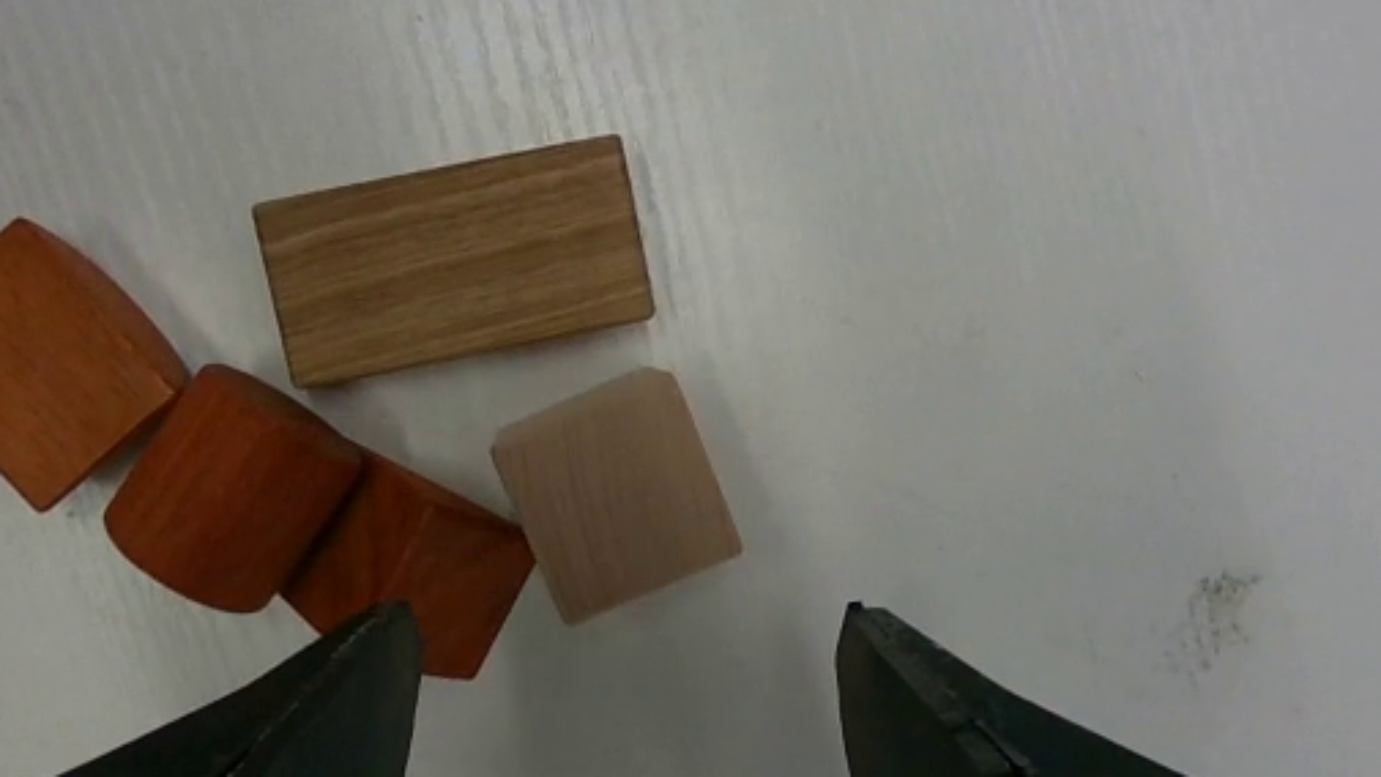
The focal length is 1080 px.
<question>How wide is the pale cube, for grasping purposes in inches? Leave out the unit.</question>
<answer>1.2</answer>
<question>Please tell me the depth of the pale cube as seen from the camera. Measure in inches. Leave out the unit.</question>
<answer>6.4</answer>
